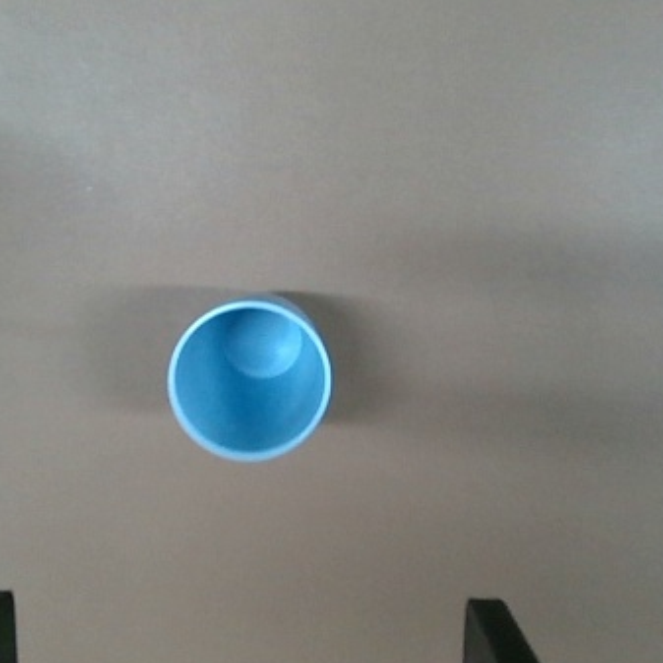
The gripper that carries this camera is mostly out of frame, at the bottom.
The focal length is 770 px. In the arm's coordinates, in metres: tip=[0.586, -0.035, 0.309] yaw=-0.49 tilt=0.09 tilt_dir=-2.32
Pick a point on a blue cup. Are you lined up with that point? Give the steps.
Blue cup: at (250, 364)
Where the gripper would land: (284, 365)
Error right in the picture ≈ -0.021 m
Error up in the picture ≈ 0.000 m
Picture right, in the arm's axes = (cos(yaw), sin(yaw)) = (cos(-0.49), sin(-0.49)) = (0.882, -0.471)
Picture up, in the arm's axes = (-sin(yaw), cos(yaw)) = (0.471, 0.882)
Move = error right × picture right + error up × picture up = -0.021 × (0.882, -0.471) + 0.000 × (0.471, 0.882) = (-0.019, 0.010) m
Goal = tip + move = (0.586, -0.035) + (-0.019, 0.010) = (0.567, -0.025) m
Length of the move = √((-0.019)² + 0.010²) = 0.021 m
Lined up (within 0.02 m)? 0.021 ≥ 0.02, so no
